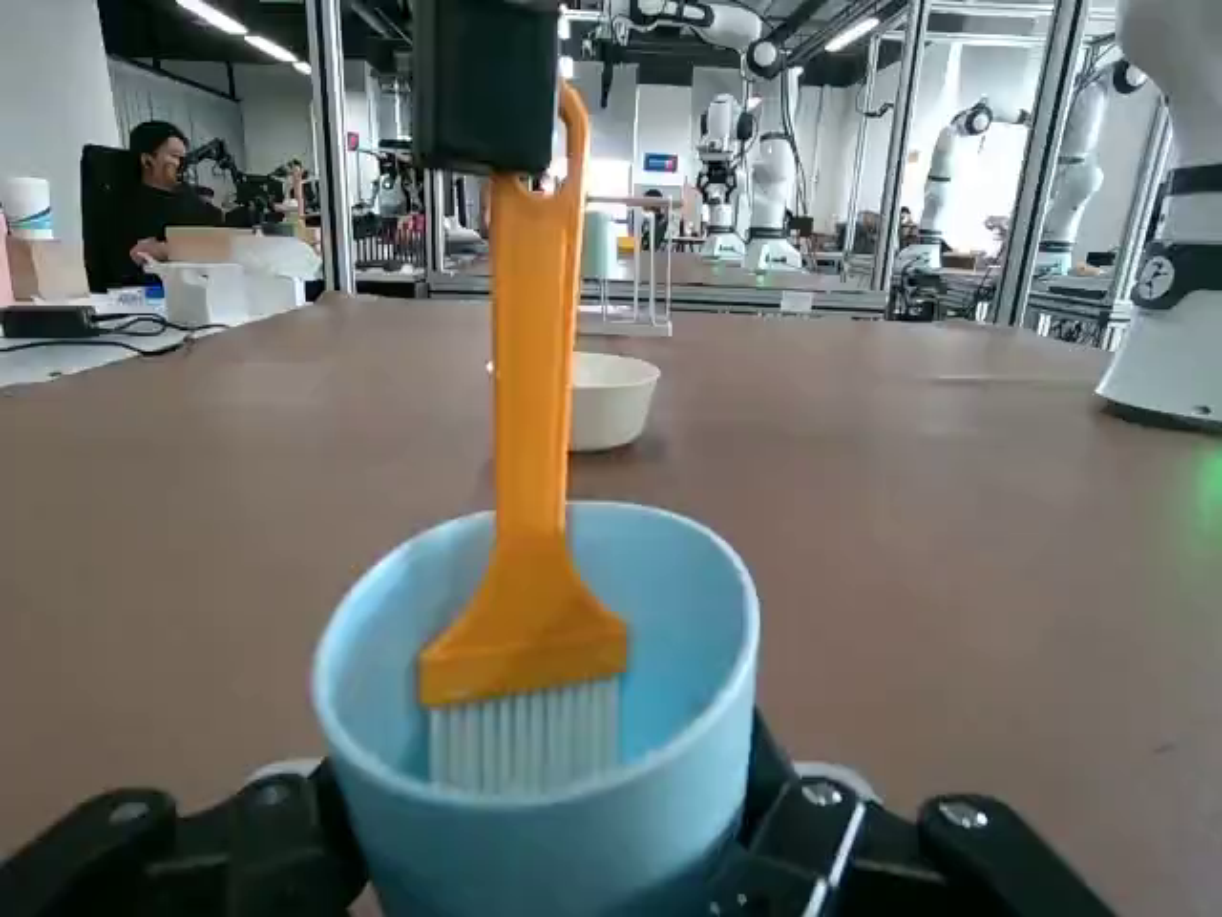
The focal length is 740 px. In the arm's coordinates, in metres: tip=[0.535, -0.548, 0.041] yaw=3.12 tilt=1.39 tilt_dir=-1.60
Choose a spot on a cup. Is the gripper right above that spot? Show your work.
Cup: pixel (554, 851)
Going straight down, the gripper lands at: (575, 709)
Offset right in the image ≈ 0.001 m
Offset up in the image ≈ -0.063 m
Image right, in the arm's axes = (cos(yaw), sin(yaw)) = (cos(3.12), sin(3.12)) = (-1.000, 0.022)
Image up, in the arm's axes = (-sin(yaw), cos(yaw)) = (-0.022, -1.000)
Move = offset right · image right + offset up · image up = 0.001 · (-1.000, 0.022) + (-0.063) · (-0.022, -1.000) = (0.000, 0.063) m
New position = tip + move = (0.535, -0.548) + (0.000, 0.063) = (0.535, -0.485) m
Distance to move = √(0.000² + 0.063²) = 0.063 m
Lined up (within 0.02 m)? 0.063 ≥ 0.02, so no
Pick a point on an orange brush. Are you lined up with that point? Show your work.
Orange brush: pixel (529, 501)
Going straight down, the gripper lands at: (575, 709)
Offset right in the image ≈ -0.007 m
Offset up in the image ≈ -0.020 m, after correcting for the viewing angle (in raw pixels, the point is above the landing spot)
Image right, in the arm's axes = (cos(yaw), sin(yaw)) = (cos(3.12), sin(3.12)) = (-1.000, 0.022)
Image up, in the arm's axes = (-sin(yaw), cos(yaw)) = (-0.022, -1.000)
Move = offset right · image right + offset up · image up = -0.007 · (-1.000, 0.022) + (-0.020) · (-0.022, -1.000) = (0.007, 0.020) m
New position = tip + move = (0.535, -0.548) + (0.007, 0.020) = (0.542, -0.528) m
Distance to move = √(0.007² + 0.020²) = 0.021 m
Lined up (within 0.02 m)? 0.021 ≥ 0.02, so no
